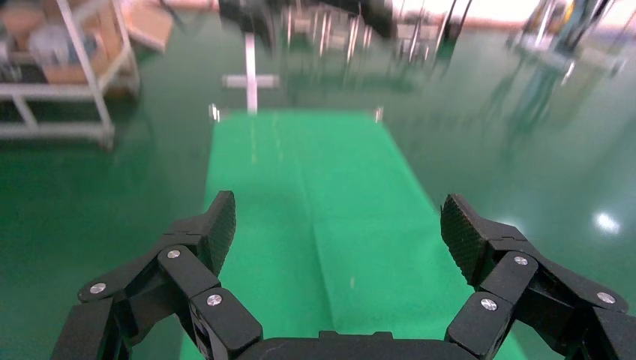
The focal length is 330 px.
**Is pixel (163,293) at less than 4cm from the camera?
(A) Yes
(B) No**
B

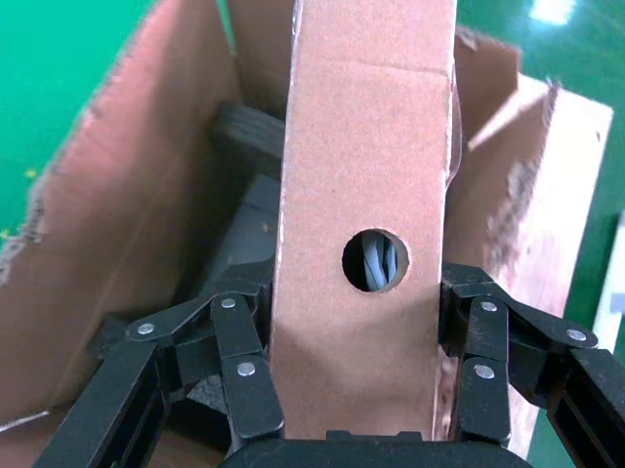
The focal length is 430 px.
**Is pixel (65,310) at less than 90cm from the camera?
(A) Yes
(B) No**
A

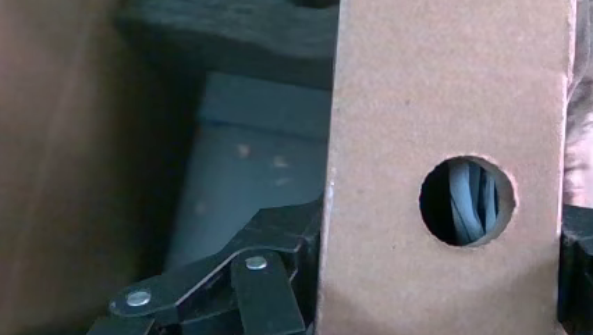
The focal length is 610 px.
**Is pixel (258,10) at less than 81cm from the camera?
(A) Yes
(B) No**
A

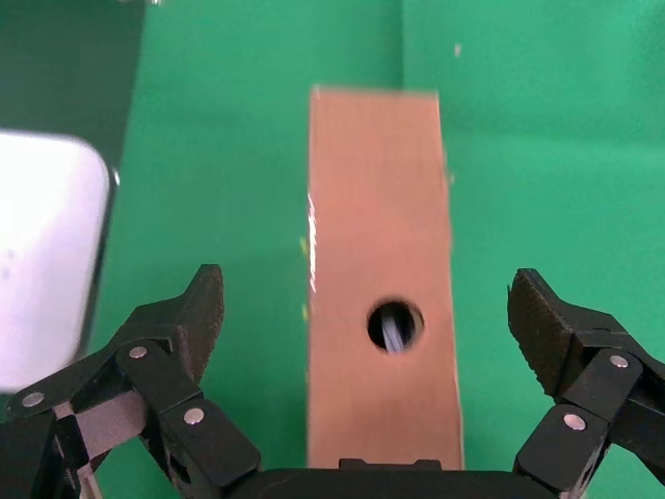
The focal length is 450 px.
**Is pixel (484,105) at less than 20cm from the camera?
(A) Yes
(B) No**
B

